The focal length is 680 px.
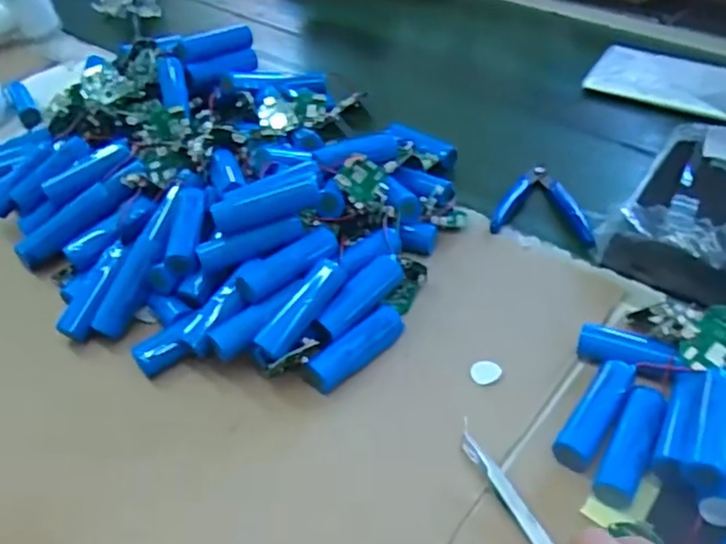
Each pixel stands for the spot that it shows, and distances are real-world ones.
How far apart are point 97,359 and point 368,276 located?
0.20 m

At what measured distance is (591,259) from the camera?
1.733 feet

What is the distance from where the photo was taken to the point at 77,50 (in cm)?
89.1

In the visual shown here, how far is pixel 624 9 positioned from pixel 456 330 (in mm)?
622

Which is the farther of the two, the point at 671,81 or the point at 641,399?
the point at 671,81

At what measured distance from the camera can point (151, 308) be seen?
495 mm

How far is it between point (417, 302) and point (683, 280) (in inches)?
7.69

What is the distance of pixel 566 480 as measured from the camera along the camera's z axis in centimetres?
38.0

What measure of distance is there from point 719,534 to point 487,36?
852mm

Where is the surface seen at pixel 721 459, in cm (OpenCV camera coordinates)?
(17.8, 9.3, 33.4)

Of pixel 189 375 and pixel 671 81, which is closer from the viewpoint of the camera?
pixel 189 375

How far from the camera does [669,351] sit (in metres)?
0.42

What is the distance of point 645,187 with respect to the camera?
0.53 metres

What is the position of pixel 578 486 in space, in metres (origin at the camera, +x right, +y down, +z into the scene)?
(0.120, 0.120, 0.377)

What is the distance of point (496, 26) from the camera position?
3.393 ft

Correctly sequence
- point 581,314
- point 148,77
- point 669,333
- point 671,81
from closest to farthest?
point 669,333 → point 581,314 → point 148,77 → point 671,81

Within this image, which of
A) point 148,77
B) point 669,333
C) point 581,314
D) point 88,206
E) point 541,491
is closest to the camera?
point 541,491

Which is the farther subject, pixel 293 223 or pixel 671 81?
pixel 671 81

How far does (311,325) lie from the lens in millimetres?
443

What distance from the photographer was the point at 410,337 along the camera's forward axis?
0.47m

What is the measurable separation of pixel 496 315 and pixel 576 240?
0.414 feet

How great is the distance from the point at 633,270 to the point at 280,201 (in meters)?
0.27

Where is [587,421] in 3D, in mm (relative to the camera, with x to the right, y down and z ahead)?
(129, 86, 389)
